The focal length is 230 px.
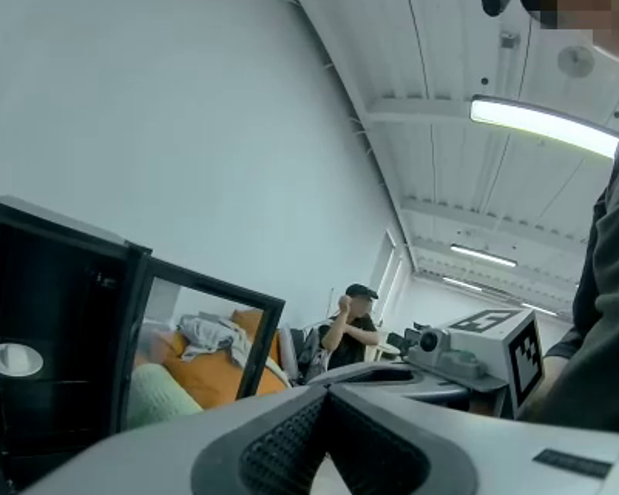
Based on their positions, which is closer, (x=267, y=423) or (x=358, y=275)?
(x=267, y=423)

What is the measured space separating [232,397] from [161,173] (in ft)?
3.203

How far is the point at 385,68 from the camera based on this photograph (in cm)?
164.1

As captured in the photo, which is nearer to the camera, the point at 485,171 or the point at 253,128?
the point at 253,128

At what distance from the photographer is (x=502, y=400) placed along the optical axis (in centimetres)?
11.3

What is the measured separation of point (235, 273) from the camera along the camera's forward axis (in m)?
1.462

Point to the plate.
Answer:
(16,360)

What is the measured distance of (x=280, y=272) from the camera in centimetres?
181.9

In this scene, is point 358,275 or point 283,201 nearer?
point 283,201

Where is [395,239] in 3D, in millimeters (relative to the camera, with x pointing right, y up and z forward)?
(1591, 156, 4134)

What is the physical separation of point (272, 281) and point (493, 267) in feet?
14.947

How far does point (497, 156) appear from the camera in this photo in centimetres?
190.0

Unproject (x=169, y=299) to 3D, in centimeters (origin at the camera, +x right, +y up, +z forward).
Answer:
(-34.6, -12.4, 52.0)

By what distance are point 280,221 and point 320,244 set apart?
0.608 m

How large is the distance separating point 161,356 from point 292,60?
181.9 cm

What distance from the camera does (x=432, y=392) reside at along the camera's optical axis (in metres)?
0.120

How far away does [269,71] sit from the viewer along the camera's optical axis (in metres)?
1.284

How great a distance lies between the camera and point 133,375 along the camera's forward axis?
461 millimetres
